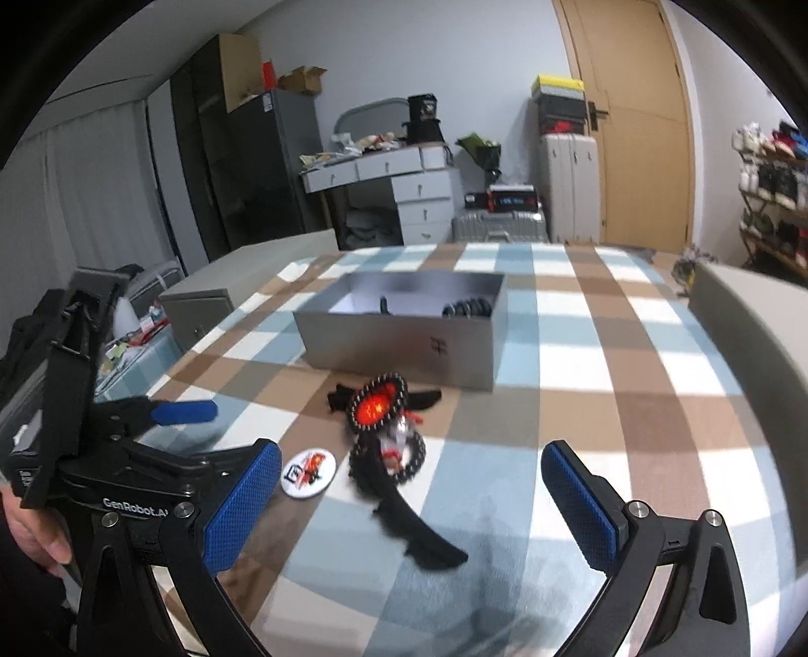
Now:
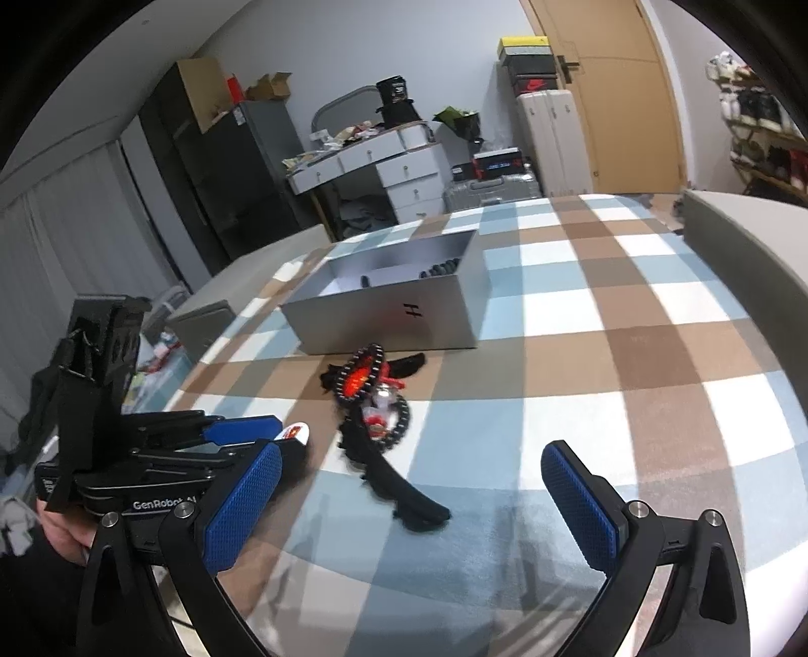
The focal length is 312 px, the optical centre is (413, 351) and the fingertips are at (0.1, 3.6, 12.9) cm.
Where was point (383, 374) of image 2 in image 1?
[402, 407]
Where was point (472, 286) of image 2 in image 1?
[498, 331]
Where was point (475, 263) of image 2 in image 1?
[503, 307]
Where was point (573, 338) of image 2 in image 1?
[585, 396]
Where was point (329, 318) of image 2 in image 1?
[346, 336]
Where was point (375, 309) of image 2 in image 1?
[397, 336]
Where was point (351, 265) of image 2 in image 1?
[368, 283]
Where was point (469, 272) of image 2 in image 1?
[499, 318]
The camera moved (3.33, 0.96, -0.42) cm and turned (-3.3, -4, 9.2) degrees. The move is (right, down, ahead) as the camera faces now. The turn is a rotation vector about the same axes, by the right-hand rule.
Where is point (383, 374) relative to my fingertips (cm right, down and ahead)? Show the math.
Match in image 1: (402, 407)
Lens distortion: small
With the camera's turn undone = (402, 407) rotated by (3.3, 4, -9.2) degrees = (431, 388)
Shift in x = 431 − 383 = 48 px
Pixels from centre = 431 − 413 = 18 px
Depth = (focal length × move right − pixels from centre × move ahead) / shift = (312 × 3.33 − 18 × (-0.42)) / 48 = (1038.96 − (-7.56)) / 48 = 1046.52 / 48 = 21.8 cm
Right of the camera = (x − centre x) × depth / focal length = (383 − 413) × 21.8 / 312 = -2.1 cm
Down from the camera = (y − centre y) × depth / focal length = (374 − 351) × 21.8 / 312 = 1.6 cm
Offset = (right, down, depth) − fingertips = (-2.1, 1.6, 21.8) − (0.1, 3.6, 12.9) = (-2.2, -2.0, 8.9) cm
Between the fingers? no
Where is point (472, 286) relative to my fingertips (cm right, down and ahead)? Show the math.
Match in image 1: (498, 331)
Lens distortion: small
With the camera's turn undone = (498, 331) rotated by (3.3, 4, -9.2) degrees = (517, 297)
Shift in x = 517 − 472 = 45 px
Pixels from centre = 517 − 413 = 104 px
Depth = (focal length × move right − pixels from centre × move ahead) / shift = (312 × 3.33 − 104 × (-0.42)) / 45 = (1038.96 − (-43.68)) / 45 = 1082.64 / 45 = 24.1 cm
Right of the camera ≈ 4.7 cm
Down from the camera ≈ -5.1 cm
Offset = (right, down, depth) − fingertips = (4.7, -5.1, 24.1) − (0.1, 3.6, 12.9) = (4.6, -8.7, 11.2) cm
Between the fingers? no
